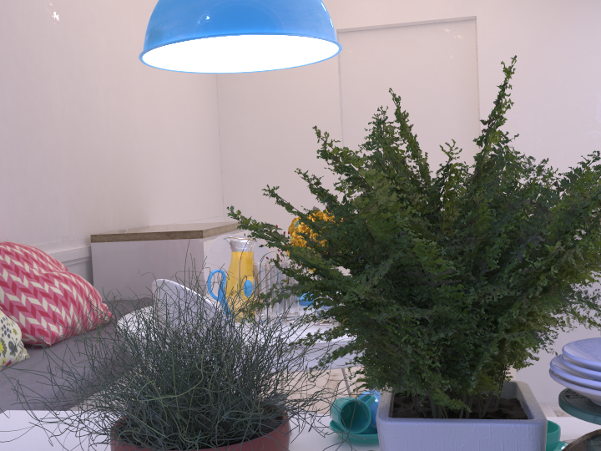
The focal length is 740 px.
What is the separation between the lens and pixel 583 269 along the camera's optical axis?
76 centimetres

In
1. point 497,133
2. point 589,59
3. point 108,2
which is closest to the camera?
point 497,133

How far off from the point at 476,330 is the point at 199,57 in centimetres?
176

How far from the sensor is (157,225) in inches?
193

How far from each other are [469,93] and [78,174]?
3.96 m

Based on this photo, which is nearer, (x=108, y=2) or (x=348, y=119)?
(x=108, y=2)

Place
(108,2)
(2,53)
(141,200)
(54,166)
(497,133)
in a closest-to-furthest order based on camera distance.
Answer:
(497,133), (2,53), (54,166), (108,2), (141,200)

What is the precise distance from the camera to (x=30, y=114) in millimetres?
3575

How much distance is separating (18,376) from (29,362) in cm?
21

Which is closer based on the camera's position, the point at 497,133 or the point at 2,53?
the point at 497,133

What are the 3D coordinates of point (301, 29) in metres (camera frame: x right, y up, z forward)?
(0.00, 0.49, 1.87)

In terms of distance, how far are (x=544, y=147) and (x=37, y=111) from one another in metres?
4.50

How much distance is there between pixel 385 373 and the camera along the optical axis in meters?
0.80

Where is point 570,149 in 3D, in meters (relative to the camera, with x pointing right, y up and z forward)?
(2.33, 0.66, 6.52)

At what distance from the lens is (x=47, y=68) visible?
3.76m

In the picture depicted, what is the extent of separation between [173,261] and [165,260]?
0.04 meters

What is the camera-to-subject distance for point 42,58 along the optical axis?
12.2 ft

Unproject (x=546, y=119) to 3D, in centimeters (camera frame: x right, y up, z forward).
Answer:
(213, 92, 654)

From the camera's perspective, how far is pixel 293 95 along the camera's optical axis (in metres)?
6.88

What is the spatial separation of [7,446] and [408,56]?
20.0 ft

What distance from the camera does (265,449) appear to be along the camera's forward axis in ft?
2.96

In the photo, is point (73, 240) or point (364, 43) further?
point (364, 43)

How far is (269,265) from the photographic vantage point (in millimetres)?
2266
